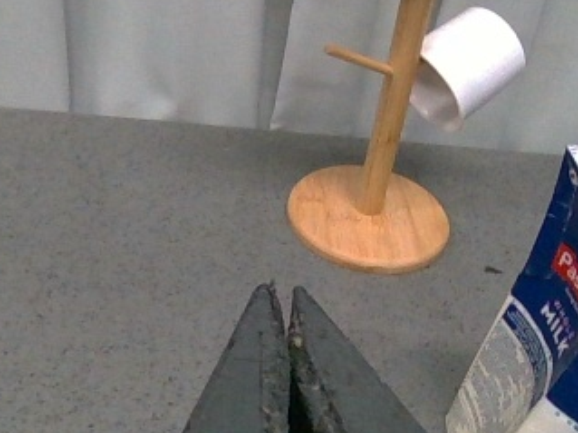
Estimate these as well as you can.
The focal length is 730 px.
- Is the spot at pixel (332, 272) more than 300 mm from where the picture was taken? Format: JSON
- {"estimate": true}
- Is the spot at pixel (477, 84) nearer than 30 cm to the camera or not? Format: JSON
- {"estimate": false}
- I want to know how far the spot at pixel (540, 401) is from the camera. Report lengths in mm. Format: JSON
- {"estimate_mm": 336}
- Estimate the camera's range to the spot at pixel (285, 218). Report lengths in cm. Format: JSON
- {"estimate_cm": 59}
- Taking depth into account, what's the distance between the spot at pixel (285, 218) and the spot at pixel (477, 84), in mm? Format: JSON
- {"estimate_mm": 180}
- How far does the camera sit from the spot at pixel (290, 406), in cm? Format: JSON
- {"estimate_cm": 9}
